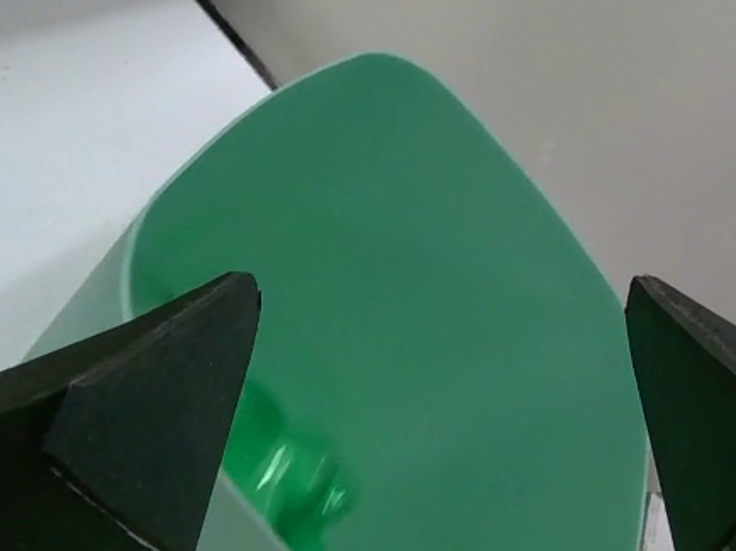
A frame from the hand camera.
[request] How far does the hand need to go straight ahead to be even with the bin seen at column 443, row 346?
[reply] 9.2 cm more.
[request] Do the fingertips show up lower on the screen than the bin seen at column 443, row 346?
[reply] No.
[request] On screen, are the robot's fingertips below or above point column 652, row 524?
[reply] The robot's fingertips appear above point column 652, row 524 in the 2D image.
